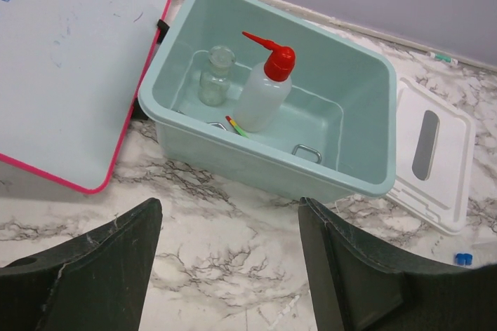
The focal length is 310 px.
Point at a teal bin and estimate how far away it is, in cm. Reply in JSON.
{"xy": [333, 124], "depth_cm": 50.5}
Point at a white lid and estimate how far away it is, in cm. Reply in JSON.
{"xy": [430, 190], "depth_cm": 52.0}
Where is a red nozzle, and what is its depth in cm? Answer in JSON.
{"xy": [279, 64], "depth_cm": 36.3}
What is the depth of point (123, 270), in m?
0.098
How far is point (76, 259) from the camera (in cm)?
7.5
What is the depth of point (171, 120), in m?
0.290
